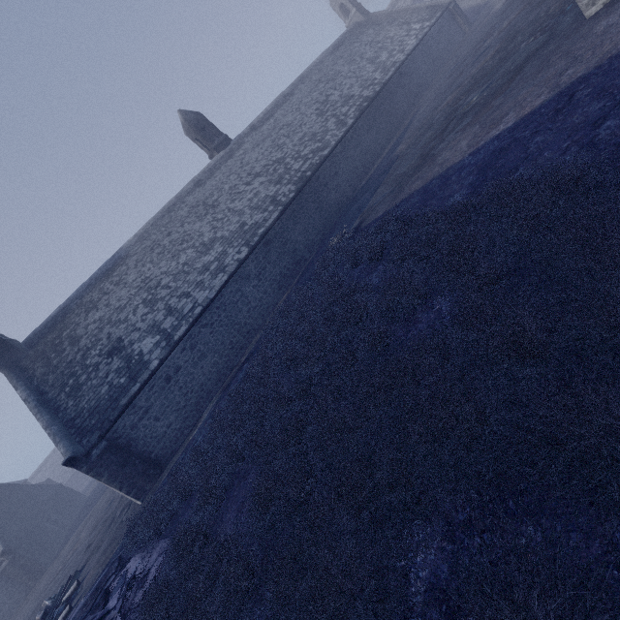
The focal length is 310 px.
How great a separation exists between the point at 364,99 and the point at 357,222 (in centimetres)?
1412

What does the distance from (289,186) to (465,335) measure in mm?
17102

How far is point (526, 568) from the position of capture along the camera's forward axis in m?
1.98

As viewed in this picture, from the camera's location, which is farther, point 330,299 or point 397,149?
point 397,149

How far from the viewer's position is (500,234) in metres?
4.25

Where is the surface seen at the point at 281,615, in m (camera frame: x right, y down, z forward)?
(-0.28, 2.98, 3.02)

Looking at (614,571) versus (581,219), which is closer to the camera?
(614,571)

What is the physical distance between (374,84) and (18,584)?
1740 inches

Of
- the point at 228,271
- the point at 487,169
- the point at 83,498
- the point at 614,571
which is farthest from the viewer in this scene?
the point at 83,498

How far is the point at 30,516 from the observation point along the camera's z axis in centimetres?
2684

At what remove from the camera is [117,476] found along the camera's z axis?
12117 millimetres

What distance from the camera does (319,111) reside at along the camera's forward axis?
23016mm

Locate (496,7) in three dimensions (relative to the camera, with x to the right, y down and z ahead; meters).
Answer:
(13.97, -22.67, 23.22)

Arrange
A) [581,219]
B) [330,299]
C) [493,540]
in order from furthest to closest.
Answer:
[330,299]
[581,219]
[493,540]

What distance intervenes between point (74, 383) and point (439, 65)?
34.6m

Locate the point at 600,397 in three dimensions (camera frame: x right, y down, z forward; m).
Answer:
(2.05, 0.62, 2.19)

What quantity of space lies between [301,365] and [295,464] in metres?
2.71

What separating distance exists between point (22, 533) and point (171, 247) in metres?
26.4

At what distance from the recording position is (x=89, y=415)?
12.9 meters

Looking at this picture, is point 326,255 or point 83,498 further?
point 83,498

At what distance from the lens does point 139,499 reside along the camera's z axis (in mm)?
12297

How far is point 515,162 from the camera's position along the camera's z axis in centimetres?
585

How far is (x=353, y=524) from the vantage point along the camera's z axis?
3127 millimetres
